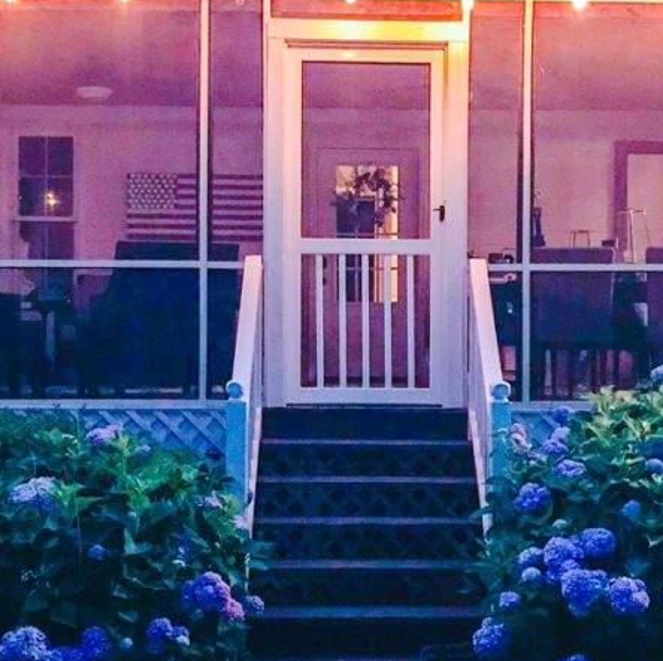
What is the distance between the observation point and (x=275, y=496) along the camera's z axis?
7.34 meters

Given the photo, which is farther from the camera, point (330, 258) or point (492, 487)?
point (330, 258)

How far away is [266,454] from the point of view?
7.64m

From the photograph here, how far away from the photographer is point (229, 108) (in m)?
8.28

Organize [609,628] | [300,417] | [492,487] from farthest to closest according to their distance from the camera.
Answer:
[300,417] > [492,487] > [609,628]

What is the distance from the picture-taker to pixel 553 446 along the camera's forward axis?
6.21m

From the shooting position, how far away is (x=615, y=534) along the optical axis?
18.1 feet

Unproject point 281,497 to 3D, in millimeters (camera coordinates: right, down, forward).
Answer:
(-271, 907, 7341)

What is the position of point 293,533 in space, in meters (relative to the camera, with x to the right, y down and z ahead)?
(-0.20, 1.06, 7.06)

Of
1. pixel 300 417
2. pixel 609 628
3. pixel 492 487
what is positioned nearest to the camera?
pixel 609 628

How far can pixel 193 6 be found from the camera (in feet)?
27.2

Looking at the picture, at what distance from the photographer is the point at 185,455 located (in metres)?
6.30

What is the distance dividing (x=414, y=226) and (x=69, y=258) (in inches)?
90.4

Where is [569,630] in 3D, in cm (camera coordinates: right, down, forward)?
(97, 122, 546)

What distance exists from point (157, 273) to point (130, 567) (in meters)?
3.09

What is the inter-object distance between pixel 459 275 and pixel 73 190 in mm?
2873

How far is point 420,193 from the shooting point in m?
8.86

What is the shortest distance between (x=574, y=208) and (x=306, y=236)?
68.1 inches

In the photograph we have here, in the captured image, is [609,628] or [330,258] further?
[330,258]

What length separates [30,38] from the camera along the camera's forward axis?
8.32 meters

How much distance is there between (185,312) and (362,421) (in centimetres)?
127

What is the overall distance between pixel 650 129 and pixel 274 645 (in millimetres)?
4876

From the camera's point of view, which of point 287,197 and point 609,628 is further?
point 287,197
